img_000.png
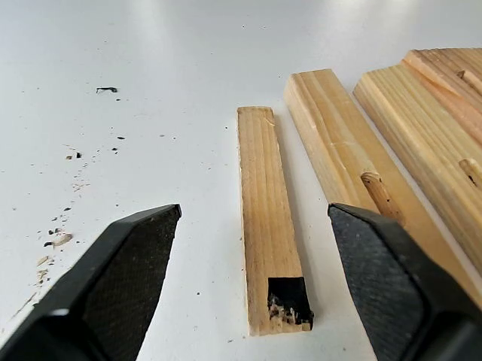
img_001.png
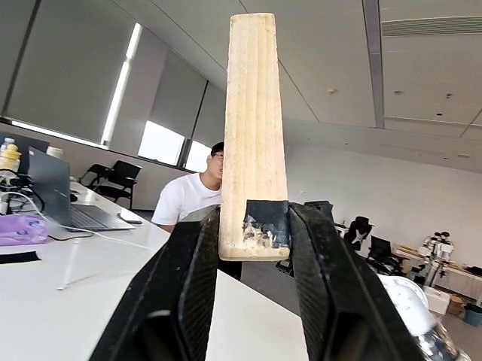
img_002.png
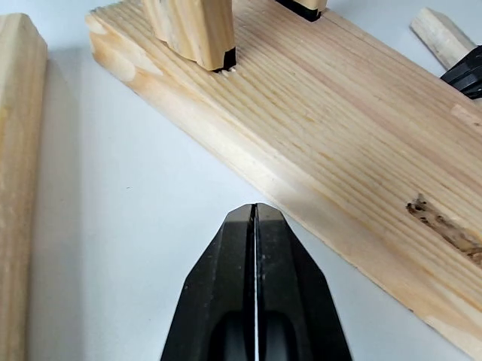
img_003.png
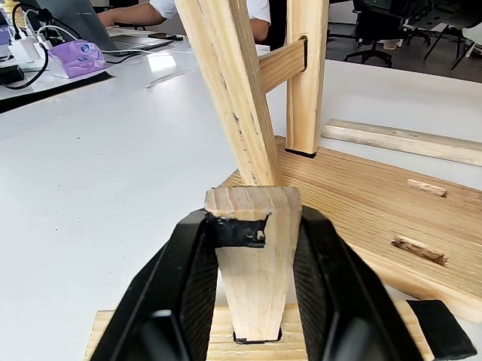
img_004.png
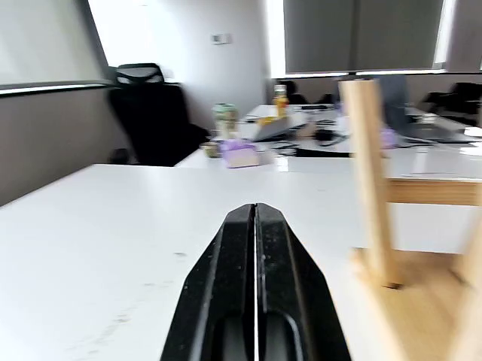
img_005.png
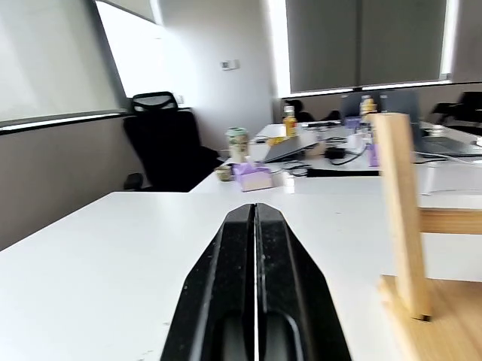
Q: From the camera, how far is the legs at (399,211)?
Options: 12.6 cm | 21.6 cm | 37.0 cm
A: 21.6 cm
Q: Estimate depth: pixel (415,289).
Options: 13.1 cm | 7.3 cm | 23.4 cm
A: 23.4 cm
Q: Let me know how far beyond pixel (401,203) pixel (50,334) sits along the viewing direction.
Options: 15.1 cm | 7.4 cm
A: 7.4 cm
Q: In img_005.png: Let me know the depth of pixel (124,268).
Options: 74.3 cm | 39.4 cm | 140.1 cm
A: 39.4 cm
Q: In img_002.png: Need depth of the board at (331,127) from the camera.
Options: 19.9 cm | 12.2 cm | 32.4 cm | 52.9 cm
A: 12.2 cm
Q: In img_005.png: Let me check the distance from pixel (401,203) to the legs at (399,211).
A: 0.9 cm.
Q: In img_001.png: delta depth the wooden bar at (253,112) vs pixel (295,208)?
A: 2.4 cm.
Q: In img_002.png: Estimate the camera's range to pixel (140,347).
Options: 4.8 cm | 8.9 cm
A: 8.9 cm
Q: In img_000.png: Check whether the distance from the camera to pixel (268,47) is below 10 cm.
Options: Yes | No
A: No
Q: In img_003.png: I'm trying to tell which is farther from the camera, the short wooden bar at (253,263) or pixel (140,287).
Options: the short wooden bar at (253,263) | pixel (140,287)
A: the short wooden bar at (253,263)
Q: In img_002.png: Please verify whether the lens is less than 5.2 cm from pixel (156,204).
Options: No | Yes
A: No
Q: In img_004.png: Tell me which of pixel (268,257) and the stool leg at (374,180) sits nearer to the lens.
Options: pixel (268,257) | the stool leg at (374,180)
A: pixel (268,257)
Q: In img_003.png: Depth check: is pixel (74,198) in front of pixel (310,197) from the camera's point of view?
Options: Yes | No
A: No
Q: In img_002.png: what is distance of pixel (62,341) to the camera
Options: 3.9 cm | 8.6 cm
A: 8.6 cm
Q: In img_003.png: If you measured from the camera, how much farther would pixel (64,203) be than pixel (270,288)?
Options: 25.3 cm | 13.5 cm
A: 13.5 cm
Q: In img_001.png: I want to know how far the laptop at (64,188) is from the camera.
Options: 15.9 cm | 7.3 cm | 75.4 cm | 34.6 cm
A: 75.4 cm
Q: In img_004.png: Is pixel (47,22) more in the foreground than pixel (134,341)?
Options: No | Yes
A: No
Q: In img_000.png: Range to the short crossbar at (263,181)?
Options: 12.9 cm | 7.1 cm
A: 12.9 cm
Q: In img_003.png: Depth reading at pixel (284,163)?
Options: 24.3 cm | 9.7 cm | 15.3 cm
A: 24.3 cm
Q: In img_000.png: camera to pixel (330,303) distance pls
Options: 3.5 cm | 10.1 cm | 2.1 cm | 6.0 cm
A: 10.1 cm
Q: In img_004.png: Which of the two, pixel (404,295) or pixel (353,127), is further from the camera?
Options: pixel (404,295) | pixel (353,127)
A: pixel (404,295)
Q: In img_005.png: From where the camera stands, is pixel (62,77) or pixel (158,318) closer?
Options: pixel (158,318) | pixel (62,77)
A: pixel (158,318)
